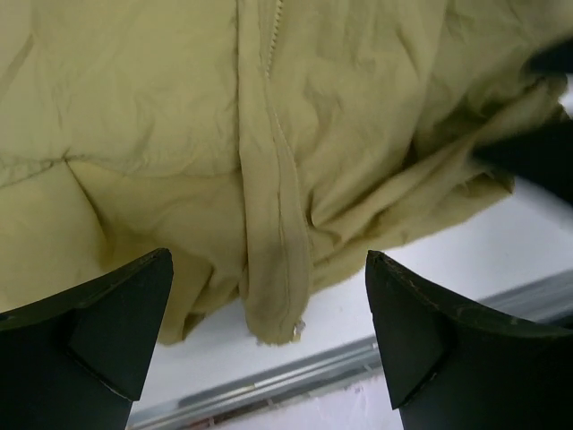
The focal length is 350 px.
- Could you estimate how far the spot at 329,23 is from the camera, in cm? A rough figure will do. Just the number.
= 20
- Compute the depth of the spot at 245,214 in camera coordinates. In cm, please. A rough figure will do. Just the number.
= 22
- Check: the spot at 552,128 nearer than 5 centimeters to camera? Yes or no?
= no
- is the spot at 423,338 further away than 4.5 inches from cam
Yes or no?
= no
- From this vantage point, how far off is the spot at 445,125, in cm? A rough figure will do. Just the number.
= 23
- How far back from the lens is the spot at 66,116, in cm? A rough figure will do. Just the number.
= 18
